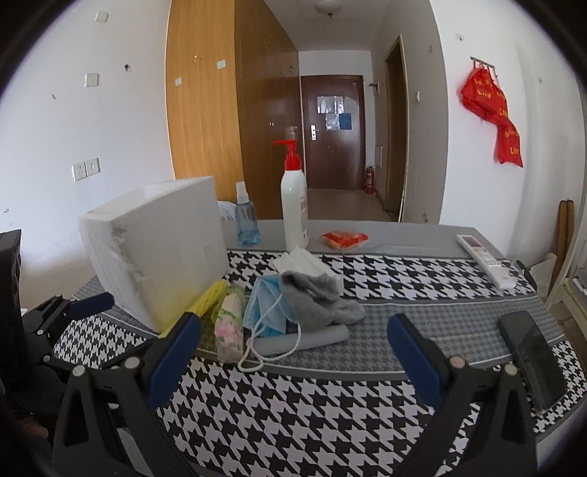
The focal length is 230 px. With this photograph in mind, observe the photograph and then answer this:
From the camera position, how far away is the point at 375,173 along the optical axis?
333.0cm

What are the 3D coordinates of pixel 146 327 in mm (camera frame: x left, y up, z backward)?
(204, -107, -250)

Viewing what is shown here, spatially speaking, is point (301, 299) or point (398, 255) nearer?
point (301, 299)

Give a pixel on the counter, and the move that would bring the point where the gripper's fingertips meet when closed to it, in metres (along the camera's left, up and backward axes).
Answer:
(294, 415), offset (0.001, -0.108, -0.029)

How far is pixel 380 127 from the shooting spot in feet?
8.605

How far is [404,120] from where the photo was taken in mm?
2060

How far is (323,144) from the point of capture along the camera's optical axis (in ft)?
11.254

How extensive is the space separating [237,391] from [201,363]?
5.5 centimetres

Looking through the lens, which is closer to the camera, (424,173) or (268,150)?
(424,173)

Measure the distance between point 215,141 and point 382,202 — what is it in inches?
91.66

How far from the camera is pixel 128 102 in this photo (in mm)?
872

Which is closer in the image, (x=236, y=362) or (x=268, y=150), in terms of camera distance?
(x=236, y=362)

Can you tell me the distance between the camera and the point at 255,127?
150.1 centimetres

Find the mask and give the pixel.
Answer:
(270, 306)

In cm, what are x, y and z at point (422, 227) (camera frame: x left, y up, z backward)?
(-31.2, 5.4, -48.1)

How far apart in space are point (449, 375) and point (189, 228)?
0.294 m

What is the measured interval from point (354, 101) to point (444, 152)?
266.8 centimetres

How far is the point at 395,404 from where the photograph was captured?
15.3cm

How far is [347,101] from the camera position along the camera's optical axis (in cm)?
298.5
